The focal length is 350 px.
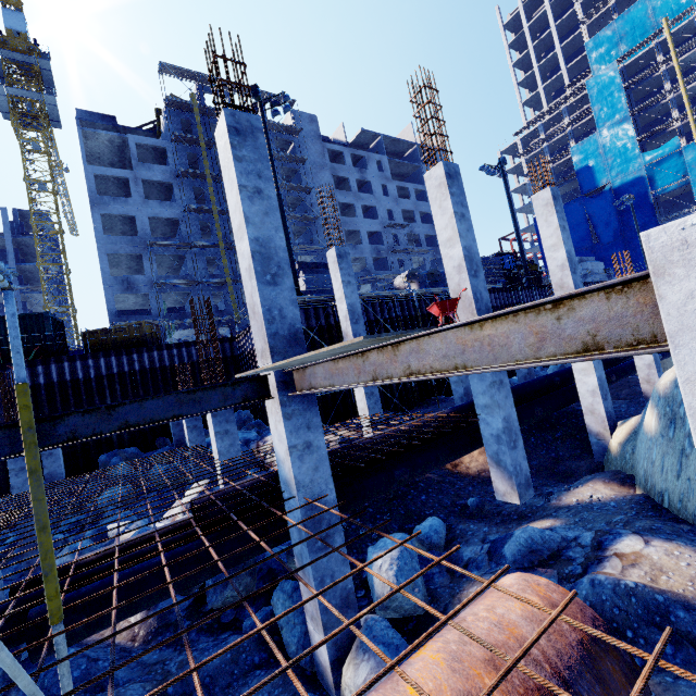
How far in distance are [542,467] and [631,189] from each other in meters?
58.3

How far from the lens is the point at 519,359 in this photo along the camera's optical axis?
7.52 feet

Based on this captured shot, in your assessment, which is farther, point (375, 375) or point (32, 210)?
point (32, 210)

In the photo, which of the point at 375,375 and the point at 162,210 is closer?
the point at 375,375

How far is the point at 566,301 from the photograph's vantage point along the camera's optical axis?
201cm

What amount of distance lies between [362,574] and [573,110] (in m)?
78.2

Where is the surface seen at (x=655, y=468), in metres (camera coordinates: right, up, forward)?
(6.62, -2.59, 7.50)

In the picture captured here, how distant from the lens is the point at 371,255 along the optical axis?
1996 inches

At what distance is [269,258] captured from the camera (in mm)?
5359

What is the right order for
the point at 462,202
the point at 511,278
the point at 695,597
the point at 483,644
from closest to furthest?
1. the point at 483,644
2. the point at 695,597
3. the point at 462,202
4. the point at 511,278

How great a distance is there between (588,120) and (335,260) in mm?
66963

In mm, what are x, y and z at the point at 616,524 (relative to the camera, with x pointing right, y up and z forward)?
(4911, -3237, 6375)

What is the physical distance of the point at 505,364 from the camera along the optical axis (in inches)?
93.7

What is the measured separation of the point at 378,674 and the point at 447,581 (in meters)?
5.69

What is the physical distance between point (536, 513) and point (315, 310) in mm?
11861

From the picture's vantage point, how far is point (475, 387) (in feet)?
26.9

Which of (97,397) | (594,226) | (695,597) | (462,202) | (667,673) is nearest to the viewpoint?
(667,673)

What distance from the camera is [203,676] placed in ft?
17.7

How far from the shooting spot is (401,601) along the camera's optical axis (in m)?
5.86

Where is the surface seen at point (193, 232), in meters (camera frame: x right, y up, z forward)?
(-16.73, 12.50, 37.56)

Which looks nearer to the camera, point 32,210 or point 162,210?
point 162,210

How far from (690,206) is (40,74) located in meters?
89.3

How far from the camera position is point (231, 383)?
16.5ft
